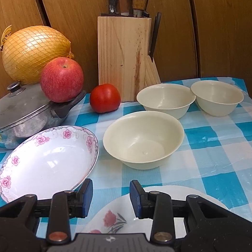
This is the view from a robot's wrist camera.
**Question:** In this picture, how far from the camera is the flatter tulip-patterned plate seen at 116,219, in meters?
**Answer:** 0.183 m.

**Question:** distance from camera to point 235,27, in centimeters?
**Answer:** I'd say 38.8 cm.

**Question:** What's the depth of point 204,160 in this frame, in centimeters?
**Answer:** About 25.5 cm from the camera.

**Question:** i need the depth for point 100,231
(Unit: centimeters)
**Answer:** Somewhere near 17.3 cm.

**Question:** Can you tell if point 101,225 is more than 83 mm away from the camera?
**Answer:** yes

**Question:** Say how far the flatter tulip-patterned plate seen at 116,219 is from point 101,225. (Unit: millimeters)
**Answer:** The distance is about 18 mm.

